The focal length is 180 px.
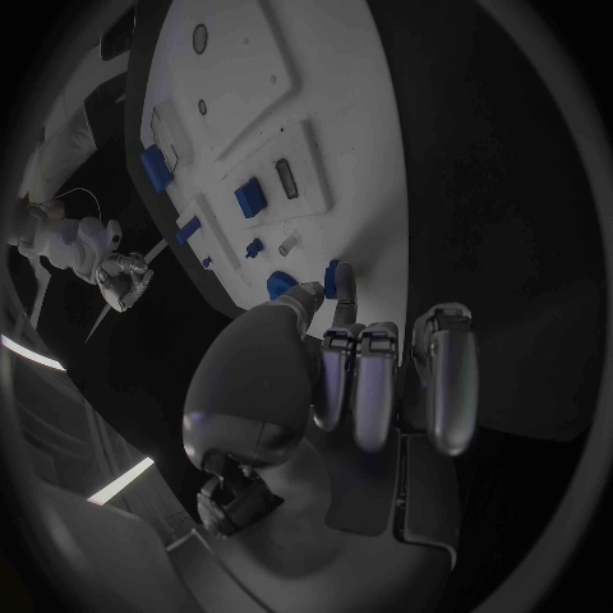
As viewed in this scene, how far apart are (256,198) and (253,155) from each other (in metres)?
0.028

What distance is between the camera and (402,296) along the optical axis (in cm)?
12.9

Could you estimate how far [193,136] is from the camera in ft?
0.434

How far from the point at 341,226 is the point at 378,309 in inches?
2.81

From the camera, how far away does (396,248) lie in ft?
0.353

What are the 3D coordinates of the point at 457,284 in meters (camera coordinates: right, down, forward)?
(0.105, -0.013, 0.097)

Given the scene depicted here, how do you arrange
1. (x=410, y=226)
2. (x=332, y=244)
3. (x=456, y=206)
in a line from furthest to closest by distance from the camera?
(x=332, y=244) > (x=410, y=226) > (x=456, y=206)

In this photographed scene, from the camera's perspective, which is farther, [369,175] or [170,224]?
[170,224]

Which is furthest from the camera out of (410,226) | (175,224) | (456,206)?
(175,224)

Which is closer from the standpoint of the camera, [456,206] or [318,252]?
[456,206]

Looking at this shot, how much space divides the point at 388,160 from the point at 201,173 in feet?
0.686

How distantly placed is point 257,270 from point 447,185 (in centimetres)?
23.2

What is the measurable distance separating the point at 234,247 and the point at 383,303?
0.209 metres

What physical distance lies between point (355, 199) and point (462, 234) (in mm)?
71

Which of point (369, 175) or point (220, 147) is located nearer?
point (369, 175)

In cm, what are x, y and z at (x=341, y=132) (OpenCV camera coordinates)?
(1.8, -7.9, 7.9)

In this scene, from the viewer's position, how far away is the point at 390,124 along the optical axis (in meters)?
0.064

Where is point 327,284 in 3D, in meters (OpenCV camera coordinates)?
(0.014, -0.014, 0.135)

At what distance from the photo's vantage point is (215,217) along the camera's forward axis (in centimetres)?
21.4

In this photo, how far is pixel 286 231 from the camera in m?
0.160

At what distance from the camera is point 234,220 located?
0.195 meters

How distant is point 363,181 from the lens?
93 mm

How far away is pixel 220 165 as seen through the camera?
14.5 cm
